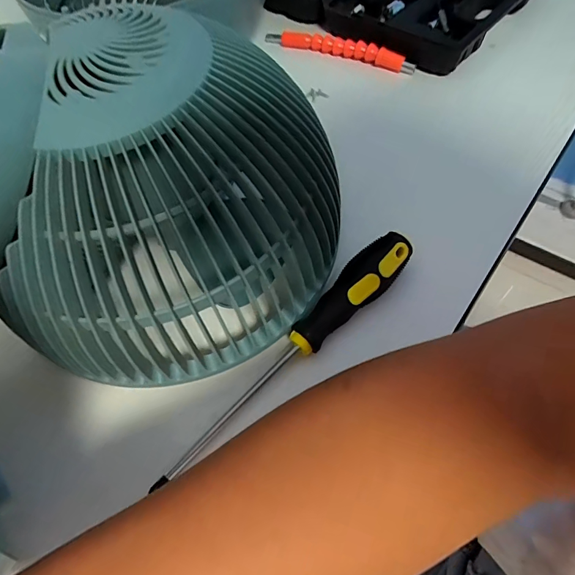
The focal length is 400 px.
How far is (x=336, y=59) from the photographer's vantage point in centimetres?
44.5

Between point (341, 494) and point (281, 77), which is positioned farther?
point (281, 77)

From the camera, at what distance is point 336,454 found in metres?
0.139

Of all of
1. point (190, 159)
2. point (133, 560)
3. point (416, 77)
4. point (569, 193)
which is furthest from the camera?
point (569, 193)

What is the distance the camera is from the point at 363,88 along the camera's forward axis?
0.464 m

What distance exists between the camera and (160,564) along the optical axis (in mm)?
122

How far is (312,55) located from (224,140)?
26.9 centimetres

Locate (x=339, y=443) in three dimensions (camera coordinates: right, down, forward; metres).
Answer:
(0.018, 0.055, 0.141)

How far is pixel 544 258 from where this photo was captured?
1.203 meters

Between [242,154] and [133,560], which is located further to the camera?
[242,154]

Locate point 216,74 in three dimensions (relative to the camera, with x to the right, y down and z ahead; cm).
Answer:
(-4.4, -13.1, 24.6)

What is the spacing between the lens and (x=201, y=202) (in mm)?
267

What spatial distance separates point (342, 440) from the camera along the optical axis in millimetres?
141

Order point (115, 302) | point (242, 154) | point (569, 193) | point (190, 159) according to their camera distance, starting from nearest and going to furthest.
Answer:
point (115, 302) → point (190, 159) → point (242, 154) → point (569, 193)

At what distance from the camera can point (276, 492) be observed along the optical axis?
13.3cm

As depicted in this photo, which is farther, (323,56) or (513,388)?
(323,56)

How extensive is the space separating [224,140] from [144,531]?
21.9cm

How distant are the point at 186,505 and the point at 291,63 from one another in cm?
49.2

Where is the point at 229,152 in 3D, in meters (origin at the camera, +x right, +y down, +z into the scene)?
(-0.039, -0.091, 0.267)

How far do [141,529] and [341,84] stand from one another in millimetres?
487

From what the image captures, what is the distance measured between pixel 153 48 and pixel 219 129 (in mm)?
71

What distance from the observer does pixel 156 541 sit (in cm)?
12.5

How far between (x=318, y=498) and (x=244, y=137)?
8.91 inches
